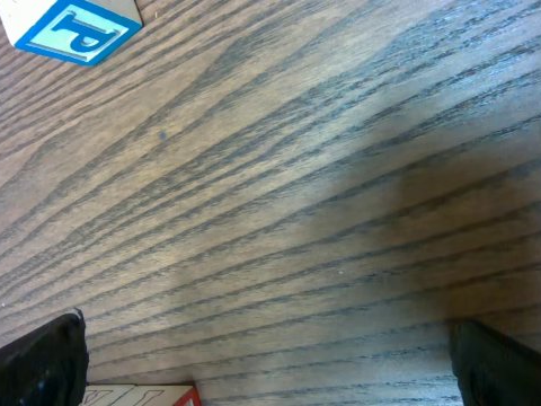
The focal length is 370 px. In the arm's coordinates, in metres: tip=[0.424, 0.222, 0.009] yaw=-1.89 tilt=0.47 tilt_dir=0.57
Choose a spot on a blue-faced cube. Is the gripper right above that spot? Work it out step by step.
Blue-faced cube: at (69, 29)
Where the gripper would land: (305, 302)
Gap right in the image ≈ -0.075 m
Gap up in the image ≈ 0.085 m
Image right, in the arm's axes = (cos(yaw), sin(yaw)) = (cos(-1.89), sin(-1.89)) = (-0.314, -0.949)
Image up, in the arm's axes = (-sin(yaw), cos(yaw)) = (0.949, -0.314)
Move = gap right × image right + gap up × image up = -0.075 × (-0.314, -0.949) + 0.085 × (0.949, -0.314) = (0.104, 0.044) m
Target = tip + move = (0.424, 0.222) + (0.104, 0.044) = (0.528, 0.266) m
Distance to move = √(0.104² + 0.044²) = 0.113 m
Lined up (within 0.02 m)? 0.113 ≥ 0.02, so no
